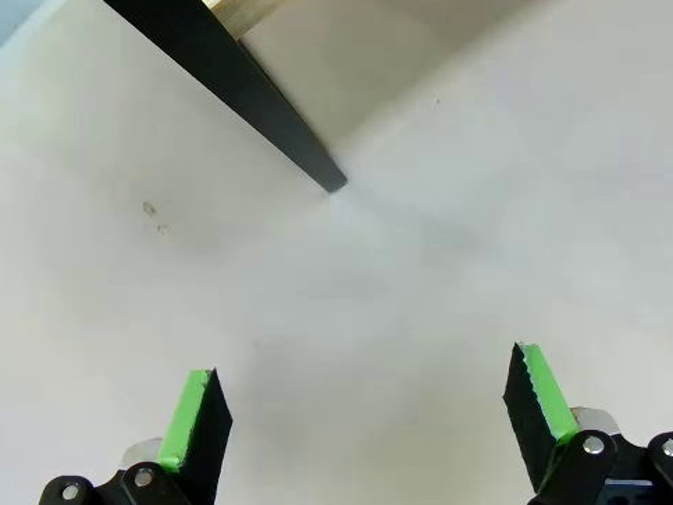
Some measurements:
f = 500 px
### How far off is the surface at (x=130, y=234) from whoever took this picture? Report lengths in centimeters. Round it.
The surface at (x=130, y=234) sits about 26 centimeters away.

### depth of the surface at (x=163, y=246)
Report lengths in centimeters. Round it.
25 centimeters, roughly.

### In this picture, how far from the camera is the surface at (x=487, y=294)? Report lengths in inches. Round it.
Around 9 inches.

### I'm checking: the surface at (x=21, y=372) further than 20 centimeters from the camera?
Yep

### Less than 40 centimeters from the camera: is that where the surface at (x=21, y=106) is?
Yep

